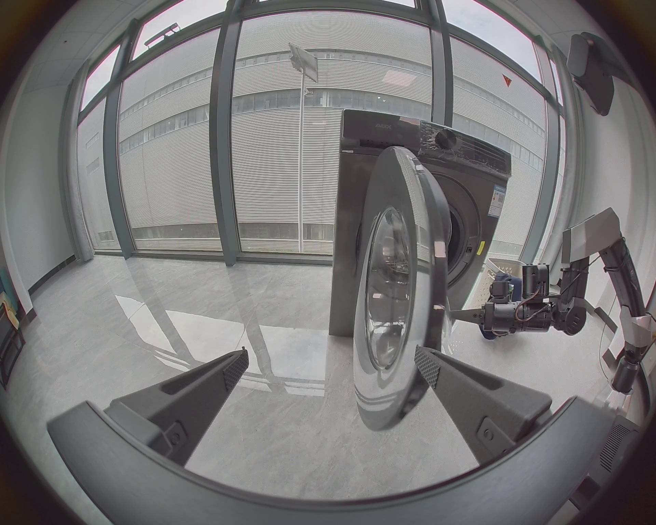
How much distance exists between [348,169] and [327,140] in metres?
0.80

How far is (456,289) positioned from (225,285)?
127.4 centimetres

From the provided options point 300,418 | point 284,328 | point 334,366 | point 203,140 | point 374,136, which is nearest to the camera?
point 374,136

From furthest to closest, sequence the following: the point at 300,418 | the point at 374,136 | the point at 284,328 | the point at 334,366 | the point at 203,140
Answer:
the point at 203,140, the point at 284,328, the point at 334,366, the point at 300,418, the point at 374,136

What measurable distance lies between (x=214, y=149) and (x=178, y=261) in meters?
1.03

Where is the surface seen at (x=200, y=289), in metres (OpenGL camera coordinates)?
(-0.830, -0.178, -1.007)

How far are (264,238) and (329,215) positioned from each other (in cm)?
54.9

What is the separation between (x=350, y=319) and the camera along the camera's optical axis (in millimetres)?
702

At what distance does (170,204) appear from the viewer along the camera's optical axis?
1180mm

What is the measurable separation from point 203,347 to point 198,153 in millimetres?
1296

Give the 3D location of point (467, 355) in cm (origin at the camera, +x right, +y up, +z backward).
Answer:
(65.6, -43.7, -63.3)

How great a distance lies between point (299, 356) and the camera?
67.1cm

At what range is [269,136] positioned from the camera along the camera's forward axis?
101.9 centimetres

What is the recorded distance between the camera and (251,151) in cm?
106.4

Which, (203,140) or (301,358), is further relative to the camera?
(203,140)

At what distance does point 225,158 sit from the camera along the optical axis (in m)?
1.01

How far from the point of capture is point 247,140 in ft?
3.36

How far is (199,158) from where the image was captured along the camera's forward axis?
1.02m

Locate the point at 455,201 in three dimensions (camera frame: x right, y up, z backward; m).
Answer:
(0.404, 0.193, -0.468)

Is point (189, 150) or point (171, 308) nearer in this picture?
point (171, 308)

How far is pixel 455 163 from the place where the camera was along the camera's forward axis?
0.40 m

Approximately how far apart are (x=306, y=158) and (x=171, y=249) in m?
1.51

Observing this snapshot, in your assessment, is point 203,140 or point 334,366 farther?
point 203,140
